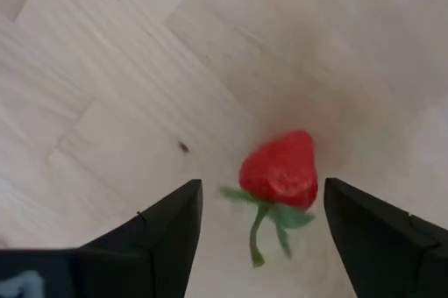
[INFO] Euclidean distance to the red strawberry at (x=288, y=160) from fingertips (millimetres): 15
